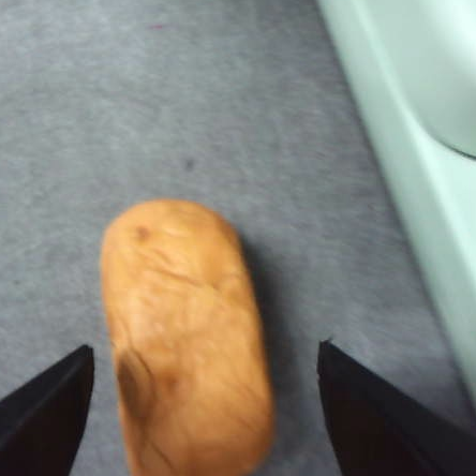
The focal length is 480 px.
<question>Please tell me if, in the camera image, the end effector must shift up or down to be aimed at the potato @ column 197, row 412. Answer in a sentence.</question>
<answer>In the camera picture, the jaws need to travel toward the potato by going down.</answer>
